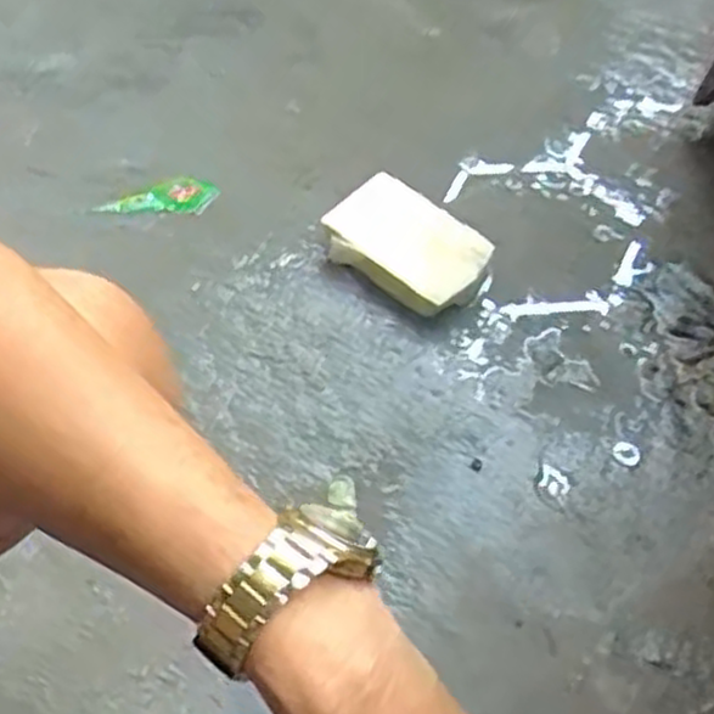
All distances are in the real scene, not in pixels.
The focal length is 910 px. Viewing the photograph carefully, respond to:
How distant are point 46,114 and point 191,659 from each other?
65.4 cm

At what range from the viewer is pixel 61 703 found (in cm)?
59.6

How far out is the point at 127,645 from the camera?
2.016 ft

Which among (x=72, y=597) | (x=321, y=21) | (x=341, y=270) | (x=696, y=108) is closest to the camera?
(x=72, y=597)

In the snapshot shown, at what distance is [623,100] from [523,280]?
0.676 ft

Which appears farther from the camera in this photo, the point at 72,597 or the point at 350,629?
the point at 72,597

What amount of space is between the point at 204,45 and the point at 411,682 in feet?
3.104

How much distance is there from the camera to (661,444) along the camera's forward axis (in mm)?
696

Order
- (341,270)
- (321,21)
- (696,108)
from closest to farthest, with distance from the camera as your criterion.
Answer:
(341,270) < (696,108) < (321,21)

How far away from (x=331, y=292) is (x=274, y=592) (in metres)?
0.523

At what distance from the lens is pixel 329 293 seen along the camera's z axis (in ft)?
2.596

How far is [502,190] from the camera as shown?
0.927 meters

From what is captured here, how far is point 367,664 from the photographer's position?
28.7 cm

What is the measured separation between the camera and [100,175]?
3.100 feet

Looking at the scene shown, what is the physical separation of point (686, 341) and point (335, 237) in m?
0.305

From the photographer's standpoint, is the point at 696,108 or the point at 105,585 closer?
the point at 105,585

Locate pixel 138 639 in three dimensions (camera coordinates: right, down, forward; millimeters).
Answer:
(-148, 190, 615)

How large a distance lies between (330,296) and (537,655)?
33.9cm

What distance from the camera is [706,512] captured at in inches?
26.25

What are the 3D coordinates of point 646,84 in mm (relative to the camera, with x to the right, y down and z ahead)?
(297, -280, 938)

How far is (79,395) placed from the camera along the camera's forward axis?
1.002 feet

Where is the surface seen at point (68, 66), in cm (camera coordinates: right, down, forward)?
(-32.8, -33.1, 102.1)

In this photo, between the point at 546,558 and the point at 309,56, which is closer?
the point at 546,558
